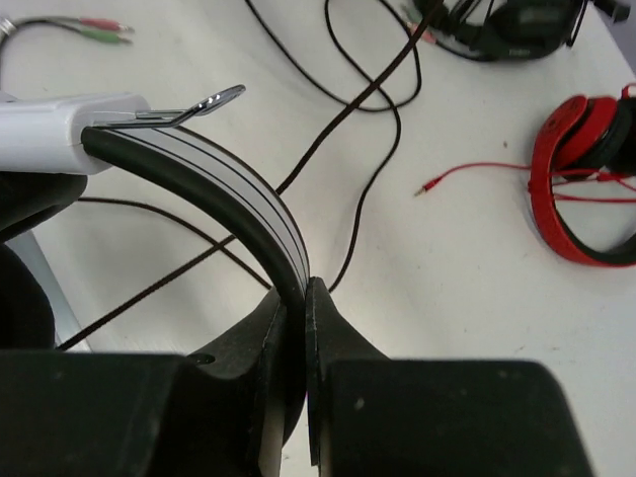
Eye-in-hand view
By my estimate, the spot at (270, 299) is 116 millimetres from the camera.
The z-distance from the camera to the spot at (526, 244) is 441 millimetres.
The distance from the camera to the spot at (208, 45) is 414 millimetres.
